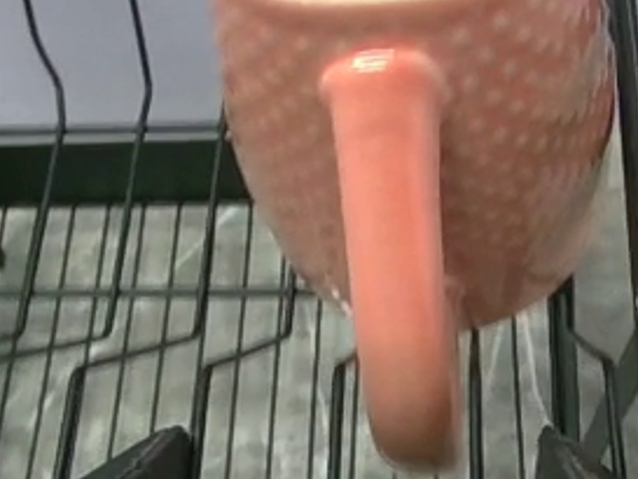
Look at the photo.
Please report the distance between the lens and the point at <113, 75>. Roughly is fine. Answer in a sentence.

The camera sees the point at <113, 75> at a depth of 18 inches.

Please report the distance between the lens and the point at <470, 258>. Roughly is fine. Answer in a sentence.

The camera sees the point at <470, 258> at a depth of 6 inches.

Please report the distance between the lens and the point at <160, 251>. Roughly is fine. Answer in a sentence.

The camera sees the point at <160, 251> at a depth of 18 inches.

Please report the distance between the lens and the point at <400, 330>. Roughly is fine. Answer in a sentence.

The camera sees the point at <400, 330> at a depth of 5 inches.

